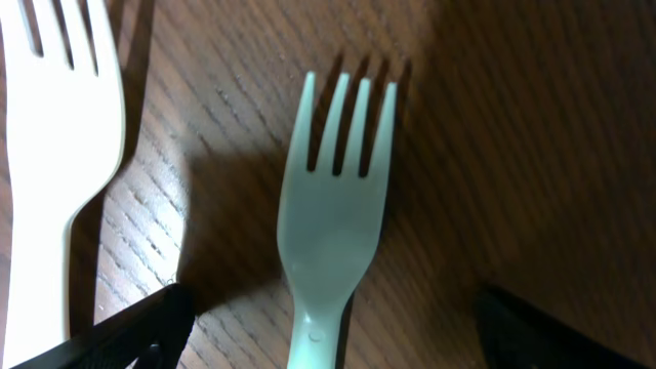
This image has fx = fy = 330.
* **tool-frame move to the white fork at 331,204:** right: 0.1 centimeters / up: 3.2 centimeters / forward: 0.0 centimeters
